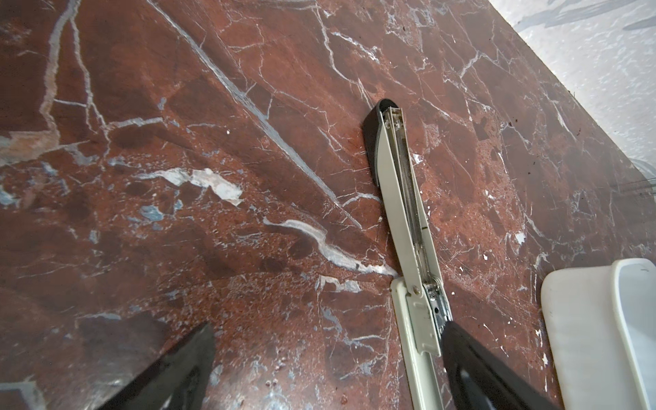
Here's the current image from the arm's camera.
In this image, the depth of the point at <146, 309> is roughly 0.12 m.
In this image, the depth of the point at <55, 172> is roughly 0.11 m.
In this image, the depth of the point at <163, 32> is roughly 0.15 m.
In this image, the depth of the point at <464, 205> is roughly 0.25 m.
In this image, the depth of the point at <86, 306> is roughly 0.11 m.
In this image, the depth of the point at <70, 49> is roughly 0.13 m.
